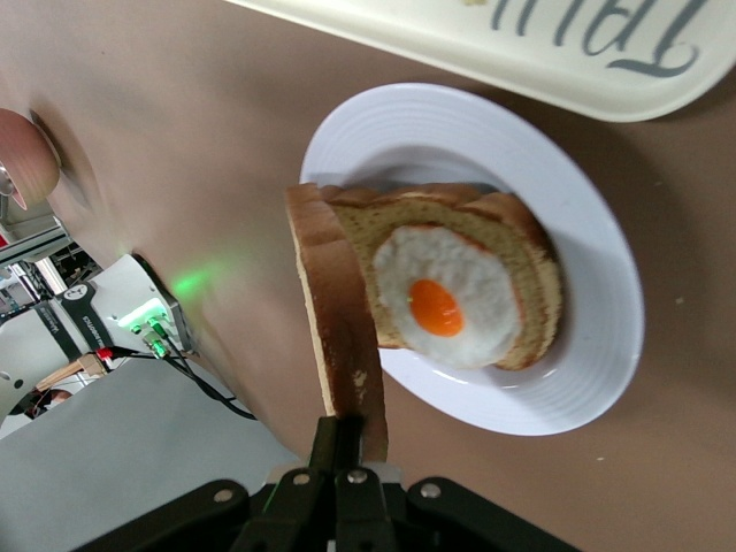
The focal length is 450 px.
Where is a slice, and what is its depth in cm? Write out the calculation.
Pixel: (340, 334)
Edges: (311, 328), (371, 317)
Apparent size = √((371 − 311)² + (328 − 317)²) = 61 px
True size ≈ 2.0 cm
Distance from the camera = focal length × true size / apparent size = 450 × 2.0 / 61 = 14.8 cm
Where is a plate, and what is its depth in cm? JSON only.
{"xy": [598, 254], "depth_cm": 18.4}
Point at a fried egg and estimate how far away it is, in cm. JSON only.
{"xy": [453, 293], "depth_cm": 22.8}
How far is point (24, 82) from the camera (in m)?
0.768
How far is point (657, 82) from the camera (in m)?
0.161
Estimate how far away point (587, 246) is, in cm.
18.6
